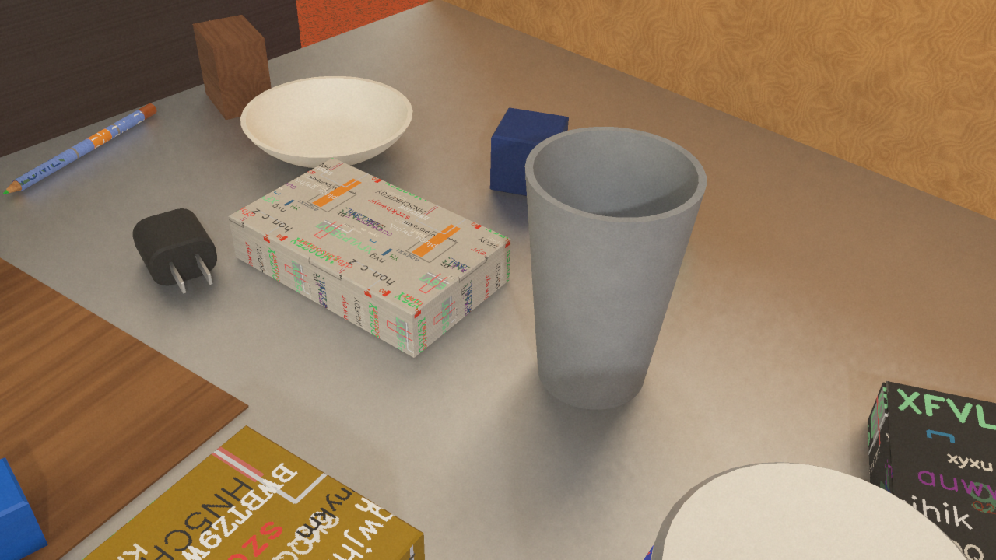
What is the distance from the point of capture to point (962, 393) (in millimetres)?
400

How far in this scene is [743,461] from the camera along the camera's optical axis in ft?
1.205

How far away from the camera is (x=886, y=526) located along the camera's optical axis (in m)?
0.192

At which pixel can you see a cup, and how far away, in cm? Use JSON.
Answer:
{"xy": [605, 258], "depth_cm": 32.8}

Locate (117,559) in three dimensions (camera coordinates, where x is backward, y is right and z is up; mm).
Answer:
(-239, -100, -73)

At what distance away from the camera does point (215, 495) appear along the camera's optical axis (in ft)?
0.840

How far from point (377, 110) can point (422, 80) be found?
0.226 ft

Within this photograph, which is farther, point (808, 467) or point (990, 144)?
point (990, 144)

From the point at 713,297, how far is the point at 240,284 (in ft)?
0.763

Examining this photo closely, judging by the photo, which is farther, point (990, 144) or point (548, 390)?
point (990, 144)

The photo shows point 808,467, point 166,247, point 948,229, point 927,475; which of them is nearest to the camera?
point 808,467

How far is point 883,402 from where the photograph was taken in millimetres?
364

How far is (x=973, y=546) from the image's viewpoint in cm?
31.0

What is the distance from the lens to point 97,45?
2.574 feet

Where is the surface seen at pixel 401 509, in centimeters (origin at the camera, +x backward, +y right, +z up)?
(-34.4, -3.6, -8.7)

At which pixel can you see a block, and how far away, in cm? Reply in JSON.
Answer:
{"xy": [518, 145], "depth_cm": 49.6}

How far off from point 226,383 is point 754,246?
0.903 ft

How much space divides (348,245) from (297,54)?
0.275 metres

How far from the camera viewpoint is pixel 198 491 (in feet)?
0.844
